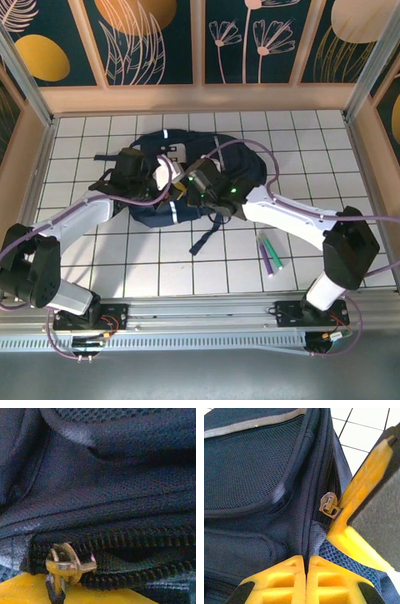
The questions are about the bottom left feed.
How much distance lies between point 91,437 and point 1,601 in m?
0.048

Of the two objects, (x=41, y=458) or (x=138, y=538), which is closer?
(x=138, y=538)

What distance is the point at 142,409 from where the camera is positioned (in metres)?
0.074

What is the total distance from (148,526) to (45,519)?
0.091 feet

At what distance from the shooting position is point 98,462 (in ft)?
0.308

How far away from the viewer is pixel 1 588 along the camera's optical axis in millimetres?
76

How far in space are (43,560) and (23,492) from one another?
0.117 feet

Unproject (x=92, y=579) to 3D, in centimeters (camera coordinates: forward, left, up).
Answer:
(7.6, 0.2, -1.8)

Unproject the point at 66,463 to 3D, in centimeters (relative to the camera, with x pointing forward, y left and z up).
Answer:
(10.2, 1.1, 1.5)

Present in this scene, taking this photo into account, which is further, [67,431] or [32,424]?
[32,424]

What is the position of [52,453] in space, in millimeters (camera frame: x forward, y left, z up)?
(107, 17, 20)

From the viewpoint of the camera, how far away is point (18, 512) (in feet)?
0.285

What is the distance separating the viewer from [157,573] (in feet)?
0.240

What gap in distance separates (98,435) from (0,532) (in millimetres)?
41

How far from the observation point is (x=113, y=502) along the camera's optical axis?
7.6 centimetres

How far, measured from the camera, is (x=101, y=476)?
9.2 cm

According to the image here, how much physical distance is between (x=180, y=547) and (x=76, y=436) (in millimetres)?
39

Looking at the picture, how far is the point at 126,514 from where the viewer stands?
0.073 m

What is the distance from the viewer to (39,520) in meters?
0.081
